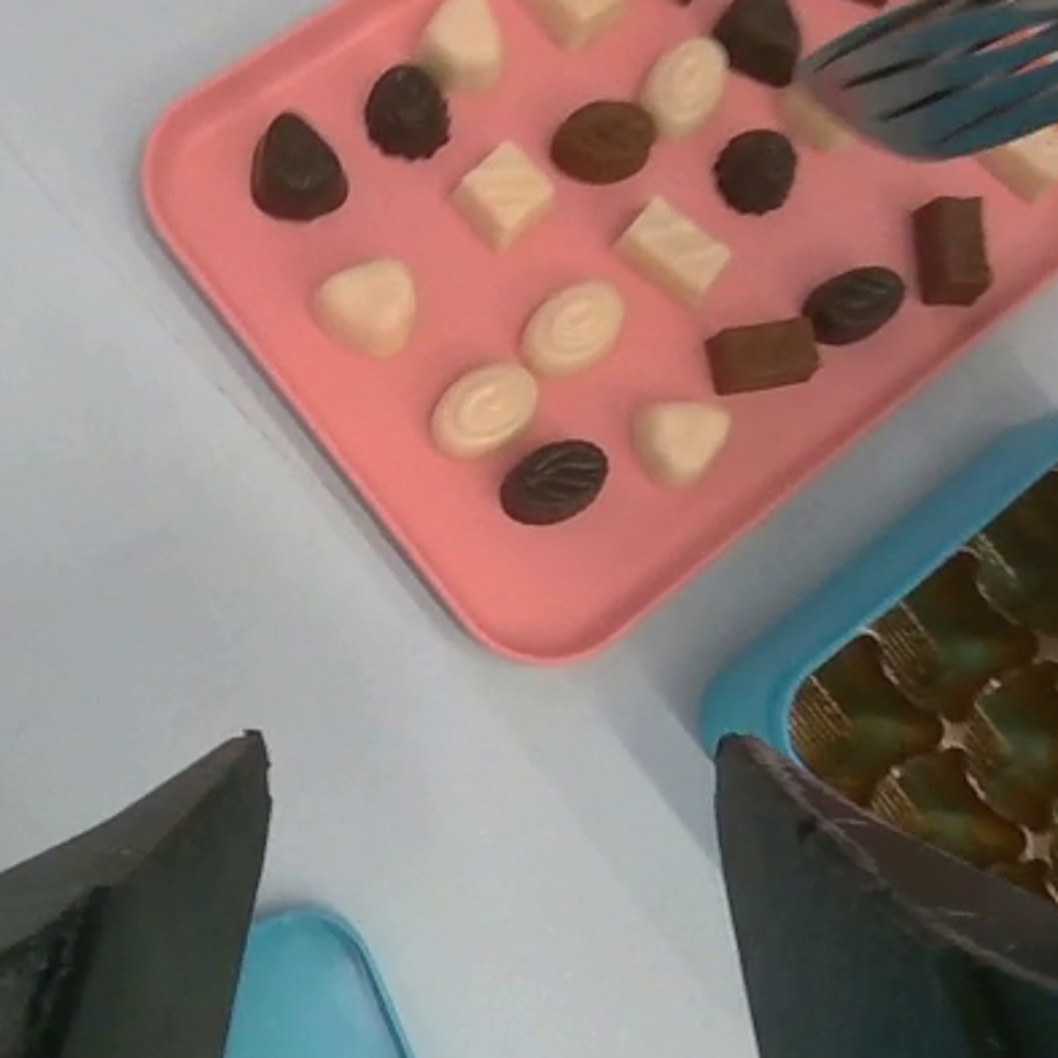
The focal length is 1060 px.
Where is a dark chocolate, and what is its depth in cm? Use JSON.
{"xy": [402, 109], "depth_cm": 34.0}
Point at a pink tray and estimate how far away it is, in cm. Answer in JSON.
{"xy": [547, 593], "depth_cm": 34.7}
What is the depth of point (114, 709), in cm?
32.1
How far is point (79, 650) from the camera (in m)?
0.321
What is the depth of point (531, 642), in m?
0.345
